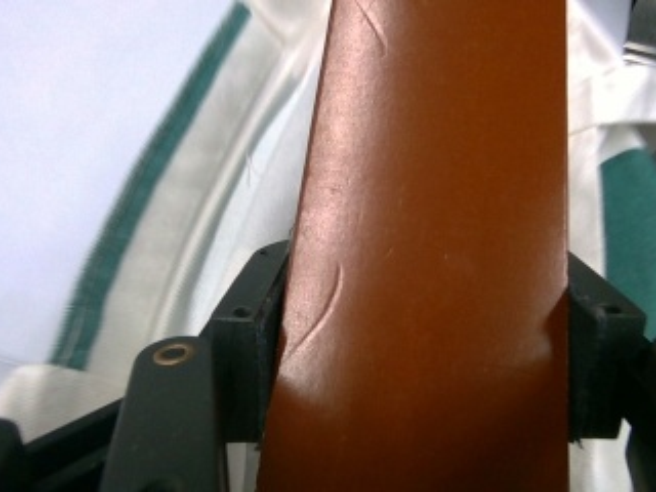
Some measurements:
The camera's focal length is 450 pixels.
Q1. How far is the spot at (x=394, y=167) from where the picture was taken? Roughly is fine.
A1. 8 centimeters

